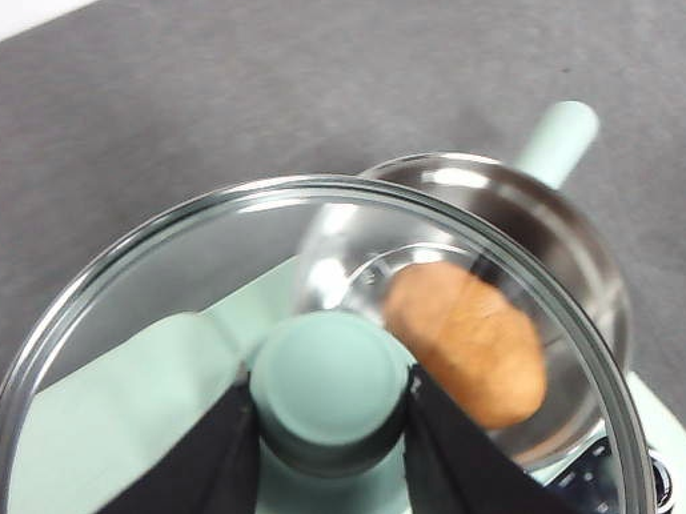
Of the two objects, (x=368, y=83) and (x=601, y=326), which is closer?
(x=601, y=326)

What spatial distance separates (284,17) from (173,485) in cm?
50.8

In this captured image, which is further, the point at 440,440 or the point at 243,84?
the point at 243,84

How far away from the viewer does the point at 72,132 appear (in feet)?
1.507

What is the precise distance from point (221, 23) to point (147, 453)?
0.372 metres

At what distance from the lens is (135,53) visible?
1.630ft

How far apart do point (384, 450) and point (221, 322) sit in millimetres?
240

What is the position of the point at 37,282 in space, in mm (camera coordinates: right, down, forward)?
(-206, 18, 408)

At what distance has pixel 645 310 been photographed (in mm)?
442

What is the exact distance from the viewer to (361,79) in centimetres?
50.7

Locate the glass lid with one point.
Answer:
(161, 322)

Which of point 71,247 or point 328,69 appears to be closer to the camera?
point 71,247

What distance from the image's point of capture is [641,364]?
0.424m

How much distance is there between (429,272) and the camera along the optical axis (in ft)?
0.856

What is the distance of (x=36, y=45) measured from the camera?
19.36 inches

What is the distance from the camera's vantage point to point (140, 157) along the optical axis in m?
0.455

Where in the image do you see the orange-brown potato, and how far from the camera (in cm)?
(466, 342), 27.2 cm

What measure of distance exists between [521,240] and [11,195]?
354 millimetres

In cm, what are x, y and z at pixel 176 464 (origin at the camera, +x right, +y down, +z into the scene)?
(-2.4, 2.9, 8.6)
